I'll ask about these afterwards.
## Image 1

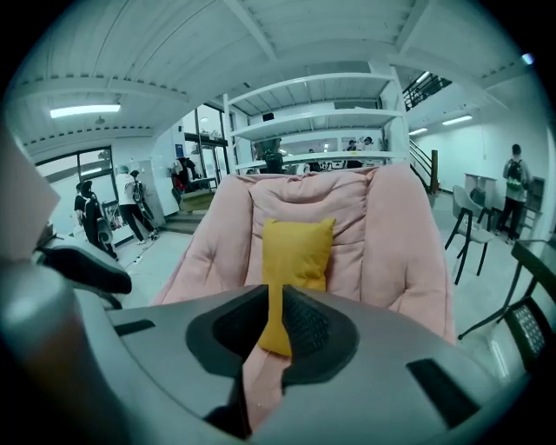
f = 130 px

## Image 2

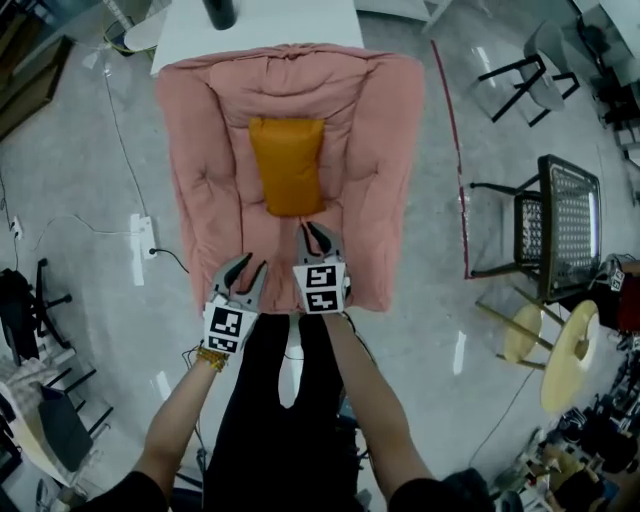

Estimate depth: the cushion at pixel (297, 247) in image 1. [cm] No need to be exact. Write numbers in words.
Twenty-nine centimetres
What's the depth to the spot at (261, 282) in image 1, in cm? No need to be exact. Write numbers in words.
Thirty-eight centimetres
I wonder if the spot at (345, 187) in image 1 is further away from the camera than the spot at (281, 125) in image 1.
No
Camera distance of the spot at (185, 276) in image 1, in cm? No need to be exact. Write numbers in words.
Thirty-one centimetres
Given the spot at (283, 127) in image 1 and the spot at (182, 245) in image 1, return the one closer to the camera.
The spot at (283, 127) in image 1
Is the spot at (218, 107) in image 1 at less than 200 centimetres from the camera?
No
